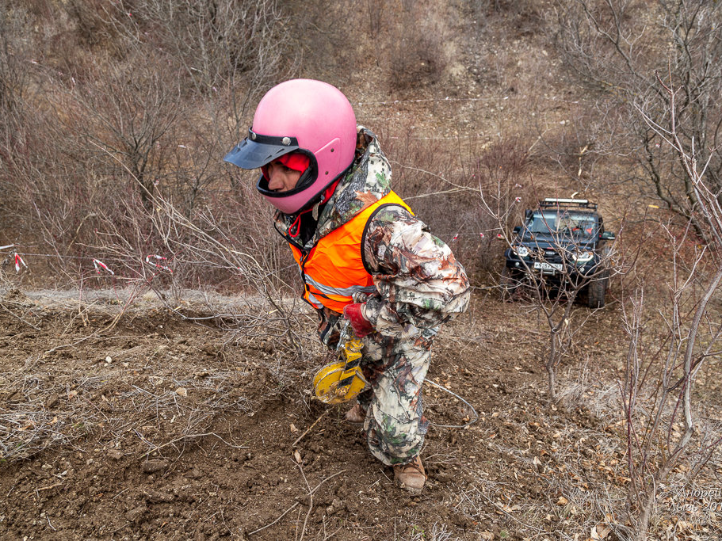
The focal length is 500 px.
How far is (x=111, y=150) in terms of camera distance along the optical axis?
986 centimetres

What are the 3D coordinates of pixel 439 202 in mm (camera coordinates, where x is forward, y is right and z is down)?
(11520, 1814, -1576)

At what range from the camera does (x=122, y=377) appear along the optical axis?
3123 mm

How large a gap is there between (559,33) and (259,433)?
2080 cm

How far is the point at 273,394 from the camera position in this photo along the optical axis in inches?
128

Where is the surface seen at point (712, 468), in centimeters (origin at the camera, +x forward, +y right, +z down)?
(345, 241, 136)

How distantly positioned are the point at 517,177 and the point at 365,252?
41.4ft

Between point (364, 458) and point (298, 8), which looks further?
point (298, 8)

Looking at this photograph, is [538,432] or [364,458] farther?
[538,432]

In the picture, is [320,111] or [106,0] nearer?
[320,111]

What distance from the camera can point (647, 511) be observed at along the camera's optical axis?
2372 mm

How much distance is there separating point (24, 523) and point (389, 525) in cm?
169

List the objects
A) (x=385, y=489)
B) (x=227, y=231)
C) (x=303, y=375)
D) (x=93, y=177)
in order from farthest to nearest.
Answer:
(x=93, y=177), (x=227, y=231), (x=303, y=375), (x=385, y=489)

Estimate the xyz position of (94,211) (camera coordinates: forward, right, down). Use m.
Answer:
(9.35, -5.04, -1.11)

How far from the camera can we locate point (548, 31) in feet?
65.7

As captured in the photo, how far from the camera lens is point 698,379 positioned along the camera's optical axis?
612 cm

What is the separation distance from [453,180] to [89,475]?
10.8 m

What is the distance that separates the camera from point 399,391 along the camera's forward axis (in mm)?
2592

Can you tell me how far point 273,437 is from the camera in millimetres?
2989

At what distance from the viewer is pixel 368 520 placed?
2.58 m

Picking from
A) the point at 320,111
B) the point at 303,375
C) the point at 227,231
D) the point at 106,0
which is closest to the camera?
the point at 320,111

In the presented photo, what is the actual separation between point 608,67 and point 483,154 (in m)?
4.29

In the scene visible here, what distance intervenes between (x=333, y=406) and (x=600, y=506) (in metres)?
1.66
